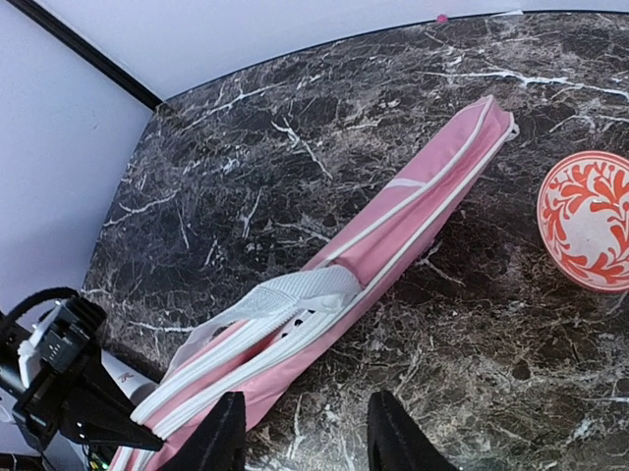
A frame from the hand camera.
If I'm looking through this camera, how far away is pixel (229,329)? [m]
approx. 0.149 m
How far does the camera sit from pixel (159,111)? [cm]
approx. 76.8 cm
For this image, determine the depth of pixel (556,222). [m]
approx. 0.227 m
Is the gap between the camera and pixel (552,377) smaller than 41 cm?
yes
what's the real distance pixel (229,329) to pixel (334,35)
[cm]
approx. 55.8 cm
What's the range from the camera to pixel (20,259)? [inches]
approx. 21.9 in
